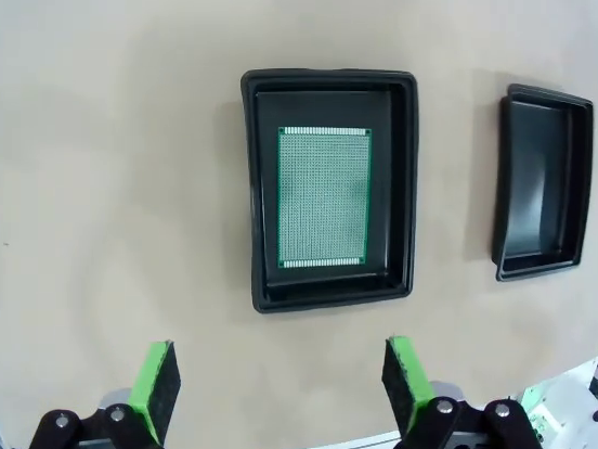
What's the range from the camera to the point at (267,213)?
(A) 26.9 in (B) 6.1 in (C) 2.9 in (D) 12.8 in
D
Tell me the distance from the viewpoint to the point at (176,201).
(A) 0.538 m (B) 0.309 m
B
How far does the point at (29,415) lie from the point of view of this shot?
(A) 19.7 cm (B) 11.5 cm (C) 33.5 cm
C
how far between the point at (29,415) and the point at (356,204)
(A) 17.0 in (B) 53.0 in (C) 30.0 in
A
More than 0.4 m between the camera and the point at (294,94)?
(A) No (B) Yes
A
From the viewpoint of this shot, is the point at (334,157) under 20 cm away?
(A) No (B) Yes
A
